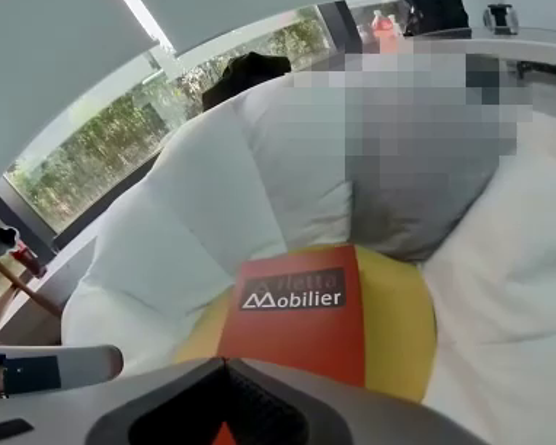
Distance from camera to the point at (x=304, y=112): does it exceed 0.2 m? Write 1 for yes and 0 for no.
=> 1
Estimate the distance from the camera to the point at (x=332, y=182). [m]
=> 0.39
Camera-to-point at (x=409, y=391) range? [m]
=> 0.17
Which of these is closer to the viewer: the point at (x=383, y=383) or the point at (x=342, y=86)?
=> point at (x=383, y=383)
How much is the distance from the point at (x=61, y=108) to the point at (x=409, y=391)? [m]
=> 0.99
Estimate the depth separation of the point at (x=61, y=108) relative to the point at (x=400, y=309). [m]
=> 0.19
